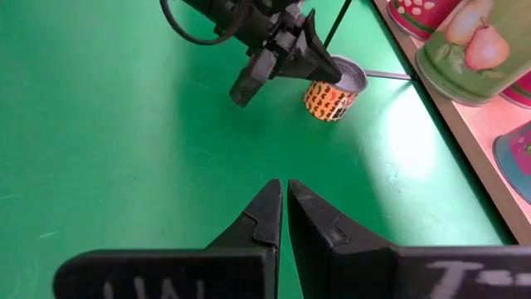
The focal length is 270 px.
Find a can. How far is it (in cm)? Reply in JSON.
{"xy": [328, 98], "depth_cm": 33.4}
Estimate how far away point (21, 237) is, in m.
0.21
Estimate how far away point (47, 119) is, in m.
0.26
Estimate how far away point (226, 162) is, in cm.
29.0
